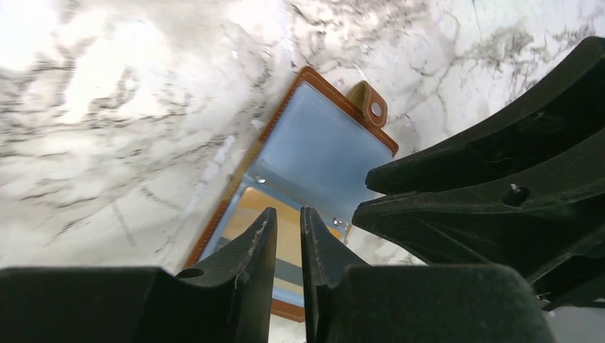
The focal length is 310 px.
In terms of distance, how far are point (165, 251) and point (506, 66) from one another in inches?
13.96

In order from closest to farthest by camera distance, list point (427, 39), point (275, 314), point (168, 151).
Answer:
point (168, 151) → point (275, 314) → point (427, 39)

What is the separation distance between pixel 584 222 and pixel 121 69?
0.695ft

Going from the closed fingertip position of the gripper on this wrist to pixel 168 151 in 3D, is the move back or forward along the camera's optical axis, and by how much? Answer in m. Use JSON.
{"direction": "forward", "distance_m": 0.027}

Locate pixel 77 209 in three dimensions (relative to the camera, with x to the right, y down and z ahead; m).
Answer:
(-0.119, 0.018, 0.160)

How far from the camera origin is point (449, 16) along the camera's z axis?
265 mm

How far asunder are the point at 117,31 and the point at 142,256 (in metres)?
0.123

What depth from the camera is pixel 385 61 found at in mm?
240

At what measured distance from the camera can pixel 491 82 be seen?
1.004ft

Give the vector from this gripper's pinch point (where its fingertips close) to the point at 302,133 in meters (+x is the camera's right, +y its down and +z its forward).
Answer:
(0.005, -0.047, 0.059)

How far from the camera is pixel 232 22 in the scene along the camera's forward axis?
0.597ft

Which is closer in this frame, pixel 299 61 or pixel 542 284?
pixel 542 284

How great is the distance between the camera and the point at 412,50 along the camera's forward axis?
251 millimetres

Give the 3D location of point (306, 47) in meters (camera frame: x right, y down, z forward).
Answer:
(0.001, -0.085, 0.207)

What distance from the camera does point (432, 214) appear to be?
0.143m

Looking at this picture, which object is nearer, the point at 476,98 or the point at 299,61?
the point at 299,61

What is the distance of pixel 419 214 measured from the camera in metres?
0.146

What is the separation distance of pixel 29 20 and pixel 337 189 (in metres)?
0.190

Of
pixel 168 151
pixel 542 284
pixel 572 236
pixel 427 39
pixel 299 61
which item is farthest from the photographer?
pixel 427 39

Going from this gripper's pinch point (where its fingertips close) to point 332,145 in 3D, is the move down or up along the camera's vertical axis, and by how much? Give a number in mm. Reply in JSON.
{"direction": "up", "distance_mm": 40}

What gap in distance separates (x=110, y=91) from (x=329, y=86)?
131 mm

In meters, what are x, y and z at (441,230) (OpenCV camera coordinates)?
(0.065, 0.026, 0.147)

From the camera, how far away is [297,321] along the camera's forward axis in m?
0.239

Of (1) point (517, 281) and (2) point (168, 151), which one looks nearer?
(1) point (517, 281)

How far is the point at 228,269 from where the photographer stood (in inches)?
2.96

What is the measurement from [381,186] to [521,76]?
0.260 meters

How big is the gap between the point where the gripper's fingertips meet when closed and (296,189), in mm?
62
